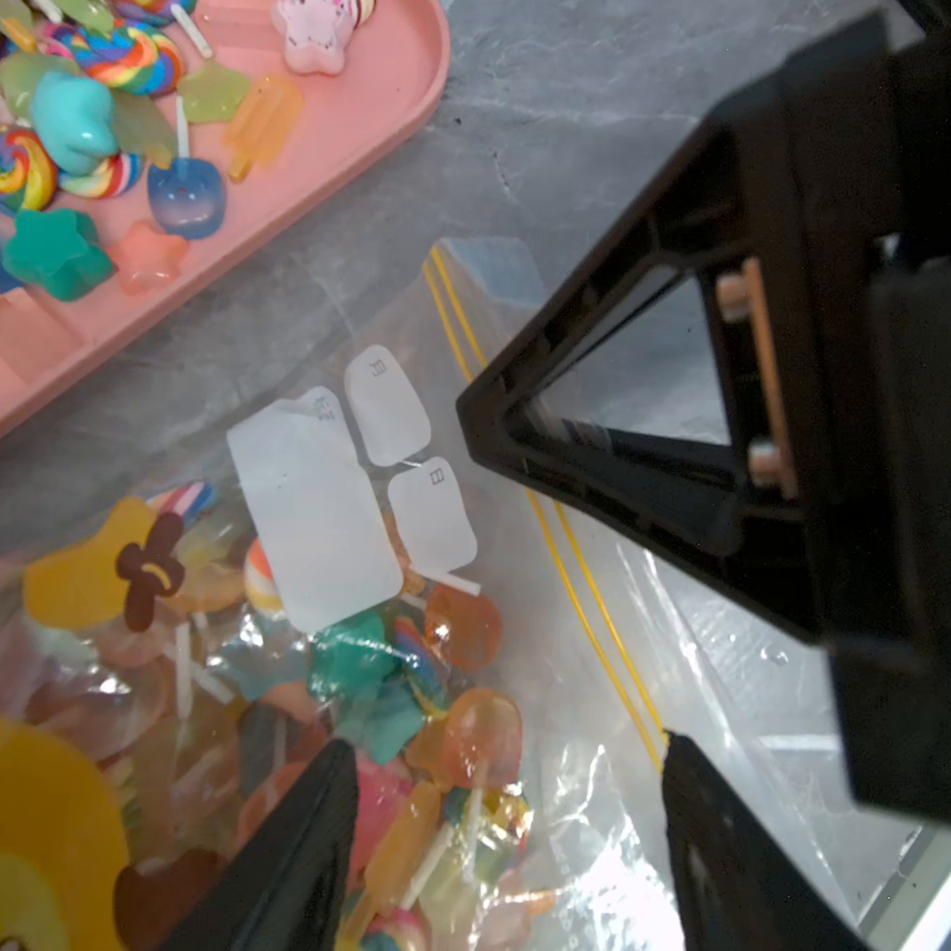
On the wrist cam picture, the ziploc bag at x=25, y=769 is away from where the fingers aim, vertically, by 0.8 centimetres down.
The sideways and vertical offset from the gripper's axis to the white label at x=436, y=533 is 2.0 centimetres left and 0.8 centimetres up.
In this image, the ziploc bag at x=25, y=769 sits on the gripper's left.
